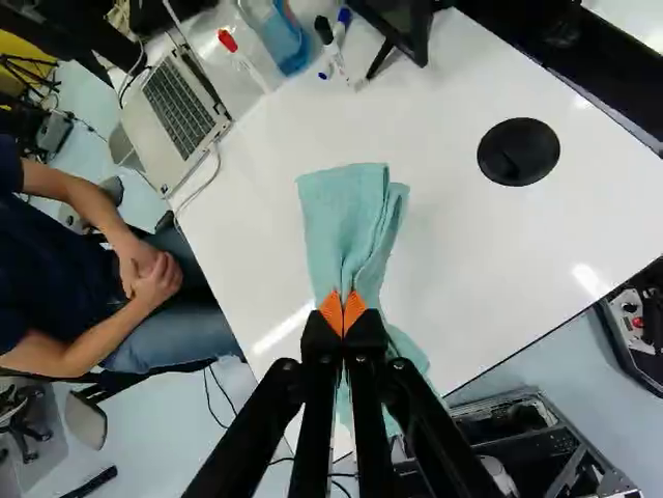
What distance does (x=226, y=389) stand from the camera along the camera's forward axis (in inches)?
54.67

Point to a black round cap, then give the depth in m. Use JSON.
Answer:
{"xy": [518, 150], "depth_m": 0.311}

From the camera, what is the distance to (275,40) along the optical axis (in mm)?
388

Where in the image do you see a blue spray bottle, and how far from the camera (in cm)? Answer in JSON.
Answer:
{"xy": [279, 36], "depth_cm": 38.4}

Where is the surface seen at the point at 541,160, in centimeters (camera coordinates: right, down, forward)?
(24.4, -11.9, 30.0)

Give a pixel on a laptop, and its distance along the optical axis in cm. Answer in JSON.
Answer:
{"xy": [179, 113], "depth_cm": 52.9}

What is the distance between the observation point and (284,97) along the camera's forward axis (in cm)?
45.3

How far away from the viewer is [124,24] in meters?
0.64

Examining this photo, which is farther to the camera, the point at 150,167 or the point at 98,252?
the point at 98,252

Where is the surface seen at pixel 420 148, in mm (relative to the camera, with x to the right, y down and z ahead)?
(113, -156, 355)

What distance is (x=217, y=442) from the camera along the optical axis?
54.02 inches

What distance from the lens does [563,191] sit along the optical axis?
0.29 meters

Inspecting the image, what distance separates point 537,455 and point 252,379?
1225 millimetres

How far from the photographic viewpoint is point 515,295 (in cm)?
29.5

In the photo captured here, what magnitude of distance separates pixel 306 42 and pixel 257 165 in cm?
22.9

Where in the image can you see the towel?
[346, 223]

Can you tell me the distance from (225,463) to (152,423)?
2.13 metres

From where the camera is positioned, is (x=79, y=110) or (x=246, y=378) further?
(x=79, y=110)

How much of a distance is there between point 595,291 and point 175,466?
6.969ft

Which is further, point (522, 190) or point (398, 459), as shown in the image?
point (398, 459)

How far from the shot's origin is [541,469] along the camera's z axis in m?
0.58
